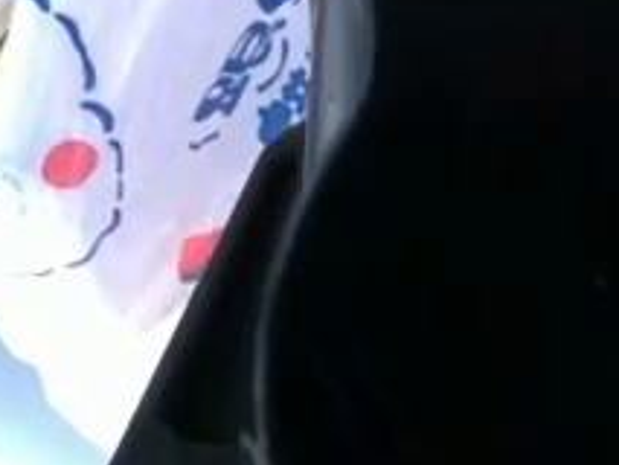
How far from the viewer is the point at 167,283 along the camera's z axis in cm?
28.4

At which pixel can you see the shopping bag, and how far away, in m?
(190, 59), 0.234 m

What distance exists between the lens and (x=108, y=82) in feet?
0.751

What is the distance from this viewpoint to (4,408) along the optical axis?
1795 mm

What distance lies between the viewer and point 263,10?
235 millimetres

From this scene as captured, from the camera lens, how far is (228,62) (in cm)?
24.0

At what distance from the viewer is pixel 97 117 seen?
23.2cm

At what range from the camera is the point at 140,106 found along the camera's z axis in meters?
0.236

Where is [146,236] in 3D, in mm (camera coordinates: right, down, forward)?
(-44, 0, 265)

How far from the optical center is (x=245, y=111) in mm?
252
